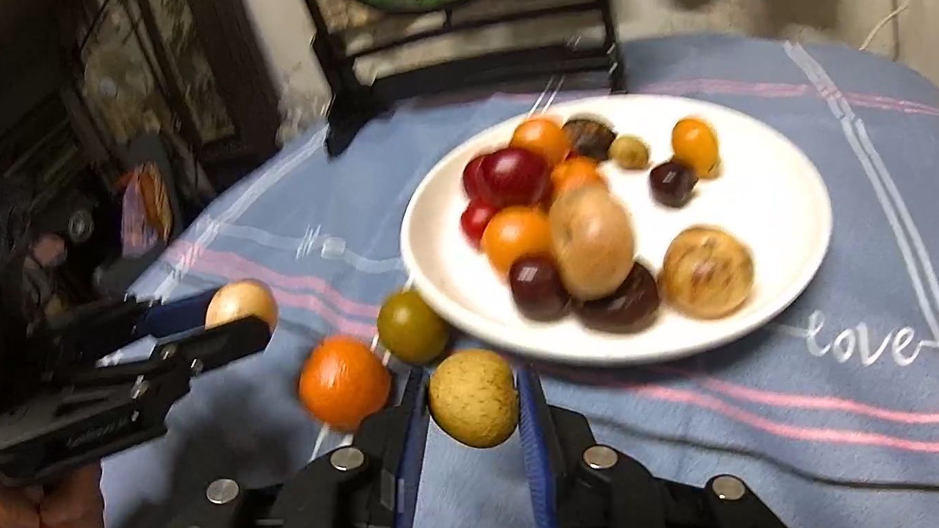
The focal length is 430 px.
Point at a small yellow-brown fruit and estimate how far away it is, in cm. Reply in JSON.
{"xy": [473, 396], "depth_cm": 10.7}
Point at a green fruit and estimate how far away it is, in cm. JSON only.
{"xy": [411, 326], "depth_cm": 20.0}
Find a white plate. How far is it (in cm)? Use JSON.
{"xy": [786, 260], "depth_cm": 16.9}
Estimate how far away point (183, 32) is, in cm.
117.0
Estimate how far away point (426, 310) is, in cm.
20.3
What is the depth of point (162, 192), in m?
1.527
